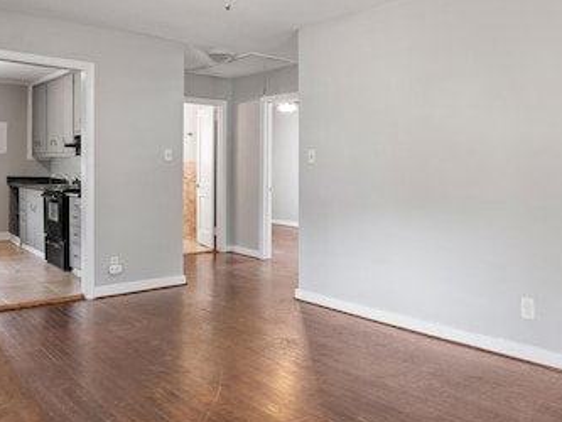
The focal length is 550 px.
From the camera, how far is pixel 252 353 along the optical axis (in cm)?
362

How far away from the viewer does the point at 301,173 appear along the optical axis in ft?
16.4

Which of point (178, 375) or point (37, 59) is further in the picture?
point (37, 59)

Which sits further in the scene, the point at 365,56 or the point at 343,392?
the point at 365,56

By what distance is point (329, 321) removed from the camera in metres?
4.38

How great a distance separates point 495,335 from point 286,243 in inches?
209

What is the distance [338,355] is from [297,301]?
4.75 ft

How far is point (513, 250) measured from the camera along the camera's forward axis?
138 inches

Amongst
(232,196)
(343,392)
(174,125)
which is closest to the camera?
(343,392)

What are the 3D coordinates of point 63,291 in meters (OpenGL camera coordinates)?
(-2.07, -0.75, -5.33)

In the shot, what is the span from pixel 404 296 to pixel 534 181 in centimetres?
131

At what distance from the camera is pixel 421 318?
406 cm

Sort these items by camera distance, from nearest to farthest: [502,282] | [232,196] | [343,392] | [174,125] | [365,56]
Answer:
[343,392], [502,282], [365,56], [174,125], [232,196]

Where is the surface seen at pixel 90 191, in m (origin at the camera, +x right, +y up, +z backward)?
(-1.72, 0.19, -4.99)

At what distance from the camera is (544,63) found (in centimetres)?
329

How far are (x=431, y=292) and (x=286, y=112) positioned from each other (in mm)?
7703

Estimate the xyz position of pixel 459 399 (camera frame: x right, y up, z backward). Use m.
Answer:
(0.94, -0.98, -2.93)

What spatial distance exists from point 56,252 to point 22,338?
2.78 meters

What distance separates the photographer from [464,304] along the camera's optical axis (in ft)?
12.4

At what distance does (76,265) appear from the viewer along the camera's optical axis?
6.15m

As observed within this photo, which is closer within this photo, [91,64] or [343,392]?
[343,392]

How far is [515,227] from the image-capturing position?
11.5ft

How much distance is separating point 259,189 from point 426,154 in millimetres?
3564
